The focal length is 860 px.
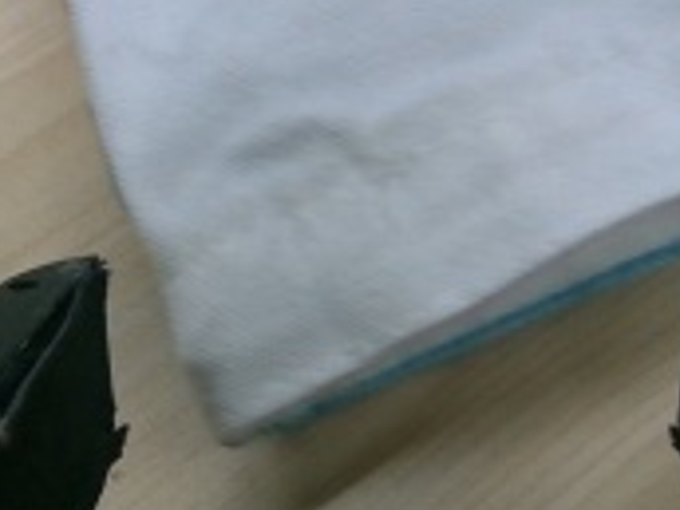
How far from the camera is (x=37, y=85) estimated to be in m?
0.176

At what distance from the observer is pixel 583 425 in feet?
0.436

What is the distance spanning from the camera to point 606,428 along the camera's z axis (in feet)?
0.433

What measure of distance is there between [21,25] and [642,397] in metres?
0.145

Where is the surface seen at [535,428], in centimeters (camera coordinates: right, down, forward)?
(3.0, 2.7, 13.4)

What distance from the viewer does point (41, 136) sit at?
170 millimetres

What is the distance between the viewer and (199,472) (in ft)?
0.447

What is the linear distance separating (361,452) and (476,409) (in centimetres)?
1.9

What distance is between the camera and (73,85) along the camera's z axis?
17.5cm

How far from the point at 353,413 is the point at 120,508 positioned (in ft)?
0.130

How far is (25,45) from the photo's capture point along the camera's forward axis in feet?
0.594

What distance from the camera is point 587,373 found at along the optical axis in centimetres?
13.7

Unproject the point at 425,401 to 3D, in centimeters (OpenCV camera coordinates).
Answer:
(1.4, 2.3, 13.8)

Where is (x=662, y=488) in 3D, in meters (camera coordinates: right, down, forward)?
(0.048, 0.034, 0.127)

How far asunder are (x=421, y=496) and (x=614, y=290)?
44mm

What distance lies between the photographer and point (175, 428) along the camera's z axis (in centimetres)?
14.0
